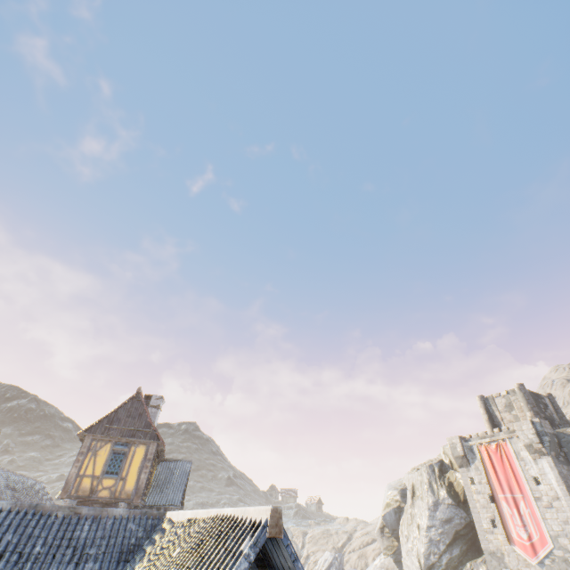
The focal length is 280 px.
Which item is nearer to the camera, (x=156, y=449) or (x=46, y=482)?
(x=156, y=449)

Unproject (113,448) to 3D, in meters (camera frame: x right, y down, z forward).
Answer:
(-10.34, 9.86, 17.19)

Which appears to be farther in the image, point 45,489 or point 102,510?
point 45,489

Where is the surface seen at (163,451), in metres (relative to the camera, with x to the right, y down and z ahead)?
(-8.06, 11.02, 18.91)

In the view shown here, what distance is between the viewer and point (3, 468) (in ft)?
76.6

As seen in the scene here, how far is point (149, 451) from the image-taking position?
17656 millimetres

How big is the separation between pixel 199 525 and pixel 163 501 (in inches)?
711

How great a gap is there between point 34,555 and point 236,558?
7315 mm

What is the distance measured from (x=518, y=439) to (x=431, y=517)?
13463 mm

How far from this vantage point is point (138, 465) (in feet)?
56.0

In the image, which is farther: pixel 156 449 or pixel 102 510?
pixel 156 449

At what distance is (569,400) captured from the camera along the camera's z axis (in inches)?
2623

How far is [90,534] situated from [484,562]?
3709 cm

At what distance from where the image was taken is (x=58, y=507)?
8133 mm

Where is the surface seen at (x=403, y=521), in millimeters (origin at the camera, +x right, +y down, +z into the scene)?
(15450, 30958, 37312)

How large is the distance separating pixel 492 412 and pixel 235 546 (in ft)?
136

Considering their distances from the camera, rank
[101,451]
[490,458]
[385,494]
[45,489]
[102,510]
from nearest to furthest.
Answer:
1. [102,510]
2. [101,451]
3. [490,458]
4. [45,489]
5. [385,494]

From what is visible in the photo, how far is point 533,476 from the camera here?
1000 inches

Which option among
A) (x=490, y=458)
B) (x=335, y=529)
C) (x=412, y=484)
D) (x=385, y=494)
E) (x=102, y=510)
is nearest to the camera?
(x=102, y=510)

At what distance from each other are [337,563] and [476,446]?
31521 mm

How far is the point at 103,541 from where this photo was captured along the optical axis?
7871mm

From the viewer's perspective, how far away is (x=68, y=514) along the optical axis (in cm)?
813

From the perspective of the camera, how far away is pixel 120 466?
16.8 metres
